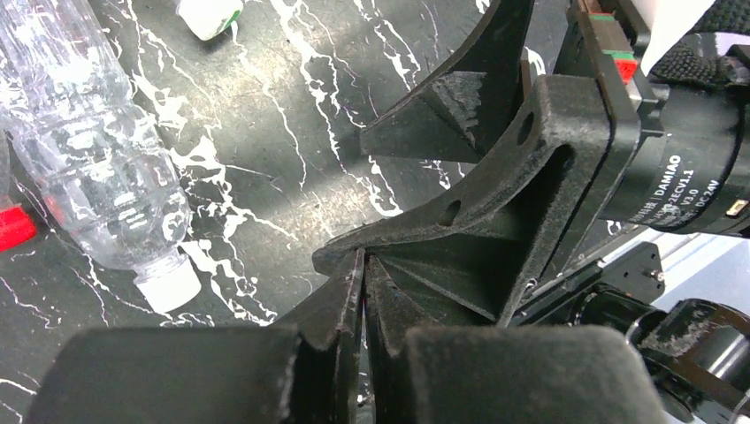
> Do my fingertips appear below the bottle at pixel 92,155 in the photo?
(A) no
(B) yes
(B)
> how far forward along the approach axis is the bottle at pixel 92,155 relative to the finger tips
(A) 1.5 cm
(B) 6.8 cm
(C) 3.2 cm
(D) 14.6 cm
(B)
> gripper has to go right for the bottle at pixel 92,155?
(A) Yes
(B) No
(B)
